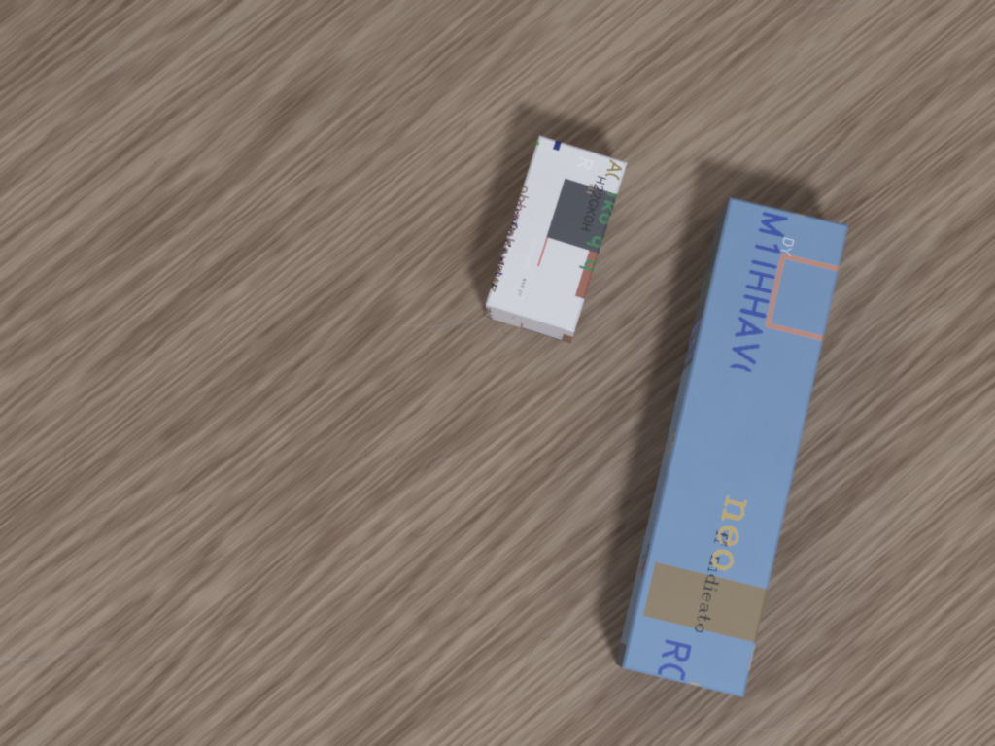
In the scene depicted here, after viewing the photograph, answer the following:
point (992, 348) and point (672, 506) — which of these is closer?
point (672, 506)

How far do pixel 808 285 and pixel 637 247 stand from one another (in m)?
0.073

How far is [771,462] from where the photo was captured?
68.7 centimetres

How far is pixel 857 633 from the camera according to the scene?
0.719 metres

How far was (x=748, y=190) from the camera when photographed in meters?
0.737

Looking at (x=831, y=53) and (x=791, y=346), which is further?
(x=831, y=53)

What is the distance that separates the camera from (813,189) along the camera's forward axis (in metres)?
0.737

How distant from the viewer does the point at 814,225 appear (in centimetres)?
69.7

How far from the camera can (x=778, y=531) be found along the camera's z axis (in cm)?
68.5

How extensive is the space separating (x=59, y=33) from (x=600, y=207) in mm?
223

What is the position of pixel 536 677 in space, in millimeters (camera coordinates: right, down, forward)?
(15, 114, 717)

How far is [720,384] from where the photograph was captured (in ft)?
2.264

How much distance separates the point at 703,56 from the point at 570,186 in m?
0.085

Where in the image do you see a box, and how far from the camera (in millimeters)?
(732, 447), 688 millimeters

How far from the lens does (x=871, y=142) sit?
0.739 m

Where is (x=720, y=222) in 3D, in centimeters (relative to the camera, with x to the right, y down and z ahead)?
(8.3, -5.6, 71.6)

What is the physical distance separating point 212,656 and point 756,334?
23.4 centimetres
